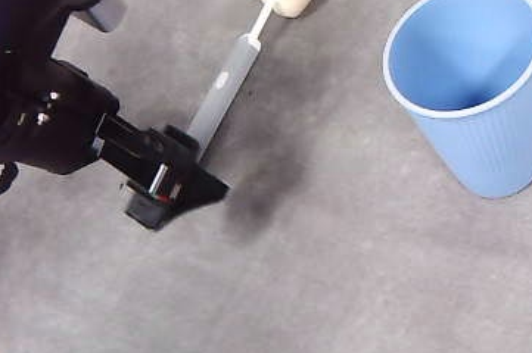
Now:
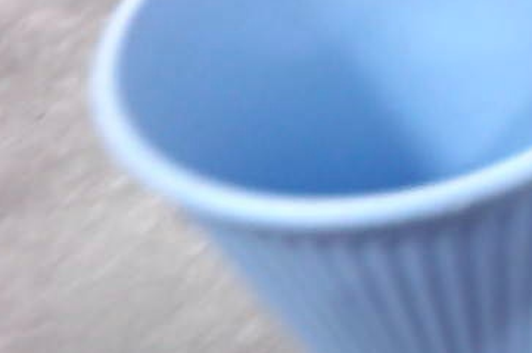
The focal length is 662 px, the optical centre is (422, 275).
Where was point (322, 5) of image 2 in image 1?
[433, 41]
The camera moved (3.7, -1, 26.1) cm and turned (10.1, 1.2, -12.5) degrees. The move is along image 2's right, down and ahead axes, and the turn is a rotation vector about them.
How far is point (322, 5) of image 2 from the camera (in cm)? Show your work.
Same point in image 1: (433, 41)
Lens distortion: small
Without the rotation = (433, 41) rotated by (-10.1, -1.2, 12.5) degrees = (455, 171)
Shift in y = 171 - 5 = 166 px
Pixels from centre = 171 - 275 = -104 px
Depth = (focal length * move down - pixels from centre * move ahead) / shift = (662 * (-1) - (-104) * 26.1) / 166 = (-662 - (-2714.4)) / 166 = 2052.4 / 166 = 12.4 cm
